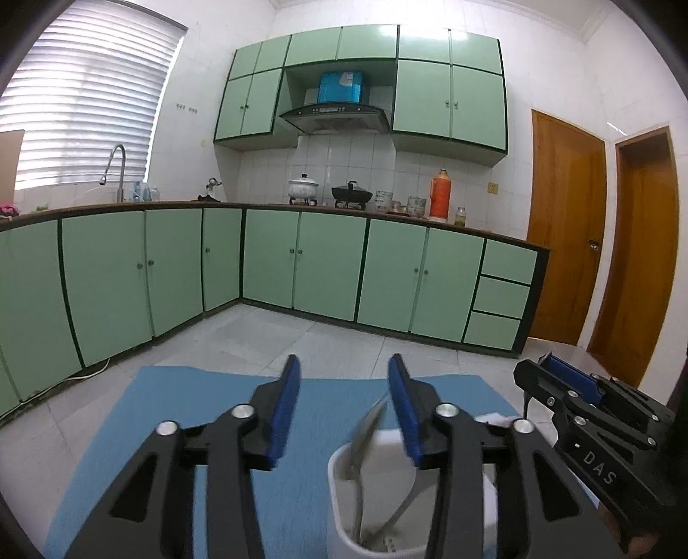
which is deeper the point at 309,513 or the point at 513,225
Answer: the point at 513,225
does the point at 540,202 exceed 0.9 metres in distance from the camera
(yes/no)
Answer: yes
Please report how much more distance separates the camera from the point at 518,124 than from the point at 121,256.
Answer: 0.61 metres
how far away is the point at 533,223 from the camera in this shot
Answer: 1.72 metres
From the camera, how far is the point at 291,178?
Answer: 2.20 metres
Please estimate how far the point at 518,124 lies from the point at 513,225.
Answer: 0.92 metres
